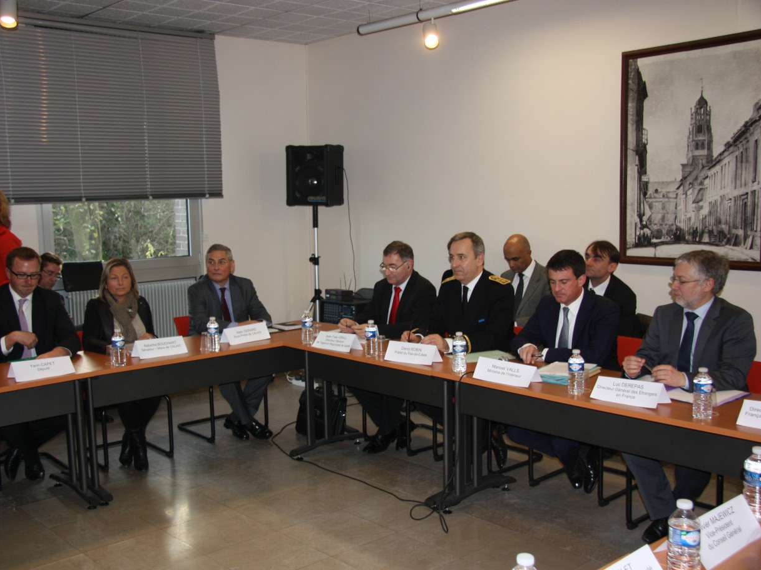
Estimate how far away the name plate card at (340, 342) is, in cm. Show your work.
Edge pixels: (314, 340), (362, 348)
Actual size ~ 29.3 cm
Size in the image = sqrt((362 - 314)**2 + (348 - 340)**2) = 49 px
Focal length ~ 700 px
Depth = focal length * actual size / size in the image = 700 * 29.3 / 49 = 418.6 cm
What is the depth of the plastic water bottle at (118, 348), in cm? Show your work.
Edge pixels: (117, 329), (119, 366)
Actual size ~ 20.7 cm
Size in the image = sqrt((119 - 117)**2 + (366 - 329)**2) = 37 px
Depth = focal length * actual size / size in the image = 700 * 20.7 / 37 = 391.6 cm
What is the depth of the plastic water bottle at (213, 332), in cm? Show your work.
Edge pixels: (213, 316), (213, 352)
Actual size ~ 21.7 cm
Size in the image = 352 - 316 = 36 px
Depth = focal length * actual size / size in the image = 700 * 21.7 / 36 = 421.9 cm
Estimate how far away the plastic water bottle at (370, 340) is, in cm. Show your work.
Edge pixels: (371, 319), (371, 356)
Actual size ~ 21.2 cm
Size in the image = 356 - 319 = 37 px
Depth = focal length * actual size / size in the image = 700 * 21.2 / 37 = 401.1 cm
